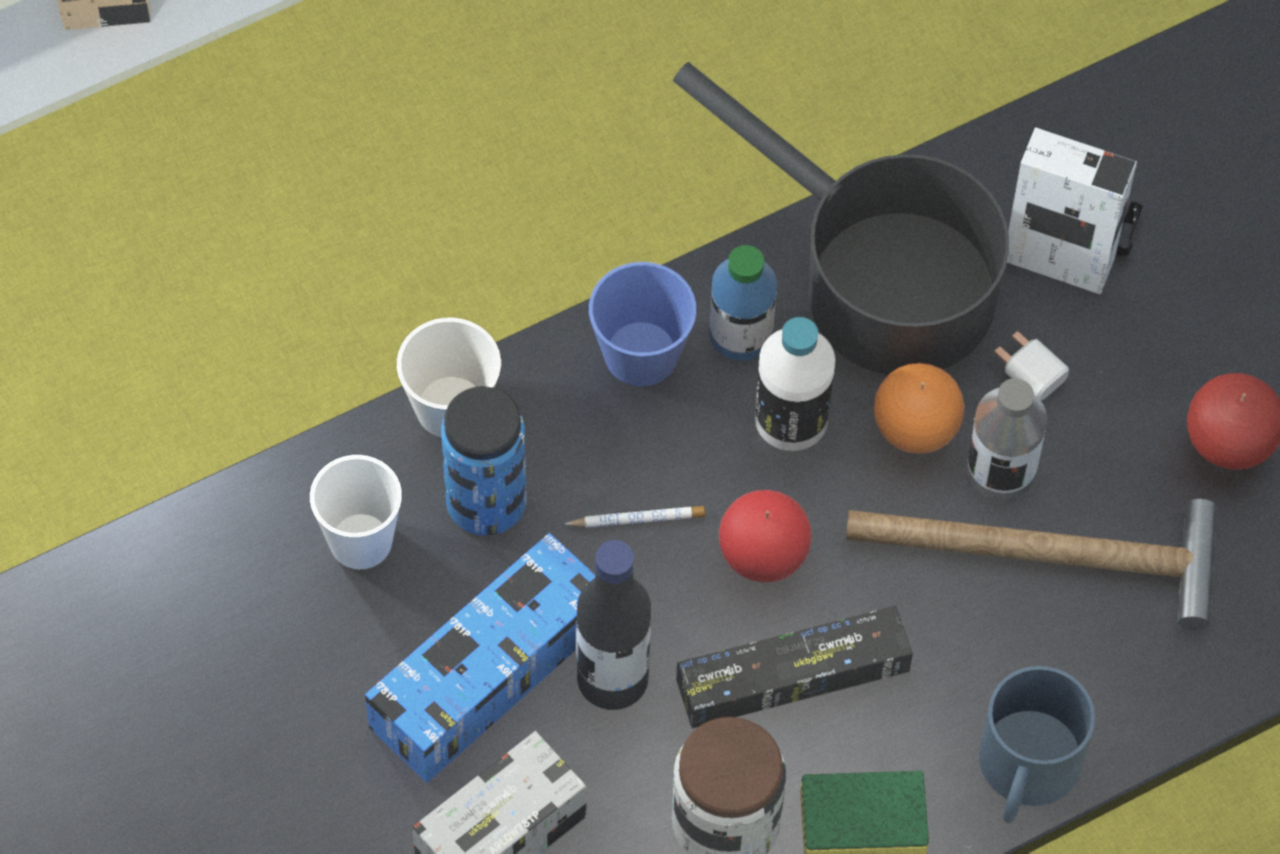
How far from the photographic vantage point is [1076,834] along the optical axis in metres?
4.173

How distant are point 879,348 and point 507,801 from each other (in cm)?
53.1

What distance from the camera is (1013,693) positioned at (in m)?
3.332

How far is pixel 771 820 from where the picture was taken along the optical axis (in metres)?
3.251

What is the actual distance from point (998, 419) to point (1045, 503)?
0.417 ft

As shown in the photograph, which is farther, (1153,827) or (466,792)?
(1153,827)

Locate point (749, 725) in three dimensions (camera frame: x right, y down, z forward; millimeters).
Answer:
(87, 238, 3239)

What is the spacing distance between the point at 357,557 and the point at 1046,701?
0.585m

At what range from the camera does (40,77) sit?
14.959ft

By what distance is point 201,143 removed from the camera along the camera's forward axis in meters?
4.542

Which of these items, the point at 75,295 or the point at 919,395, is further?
the point at 75,295

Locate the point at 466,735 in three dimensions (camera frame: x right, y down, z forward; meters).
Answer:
(-0.142, 0.253, 3.335)

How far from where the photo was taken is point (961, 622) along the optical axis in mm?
3416

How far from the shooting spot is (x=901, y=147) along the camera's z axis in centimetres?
455.1

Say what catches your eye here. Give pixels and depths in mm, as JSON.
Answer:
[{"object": "box", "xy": [481, 660], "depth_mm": 3320}]

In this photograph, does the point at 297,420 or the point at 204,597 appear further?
the point at 297,420

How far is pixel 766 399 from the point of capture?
3.431 m

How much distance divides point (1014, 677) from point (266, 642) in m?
0.625
